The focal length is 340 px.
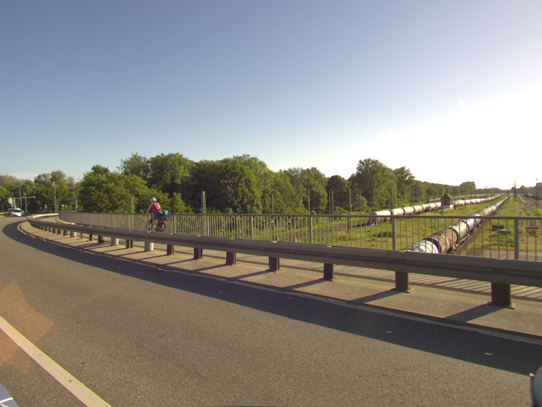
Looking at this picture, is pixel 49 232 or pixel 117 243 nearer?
pixel 117 243

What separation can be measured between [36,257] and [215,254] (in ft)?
20.2

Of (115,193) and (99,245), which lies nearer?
(99,245)

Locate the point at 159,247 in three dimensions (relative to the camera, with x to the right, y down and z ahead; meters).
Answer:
(-3.97, 1.50, 11.72)

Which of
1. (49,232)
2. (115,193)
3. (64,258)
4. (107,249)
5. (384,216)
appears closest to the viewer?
(384,216)

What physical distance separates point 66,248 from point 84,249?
1315mm

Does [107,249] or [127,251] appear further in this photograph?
[107,249]

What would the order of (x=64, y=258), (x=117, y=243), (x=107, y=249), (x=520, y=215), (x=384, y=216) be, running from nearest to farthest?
(x=520, y=215) < (x=384, y=216) < (x=64, y=258) < (x=107, y=249) < (x=117, y=243)

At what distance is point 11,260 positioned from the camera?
9.72 metres

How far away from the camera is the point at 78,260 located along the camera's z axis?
995 cm

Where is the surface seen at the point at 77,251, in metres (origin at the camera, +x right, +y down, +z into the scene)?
(-7.22, 1.74, 12.10)

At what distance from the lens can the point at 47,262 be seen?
31.3 ft

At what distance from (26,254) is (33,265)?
3.07m

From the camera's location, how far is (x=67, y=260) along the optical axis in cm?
992

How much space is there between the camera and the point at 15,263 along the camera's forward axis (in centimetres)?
937

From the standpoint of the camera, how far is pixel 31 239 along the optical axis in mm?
17419

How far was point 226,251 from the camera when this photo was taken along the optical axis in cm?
777

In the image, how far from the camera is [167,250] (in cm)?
970

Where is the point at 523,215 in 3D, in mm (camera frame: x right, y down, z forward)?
(4909, 220, 7000)

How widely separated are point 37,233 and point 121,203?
5486cm

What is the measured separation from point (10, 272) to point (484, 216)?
432 inches

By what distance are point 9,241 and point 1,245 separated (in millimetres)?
2625

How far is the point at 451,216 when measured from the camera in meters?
7.69
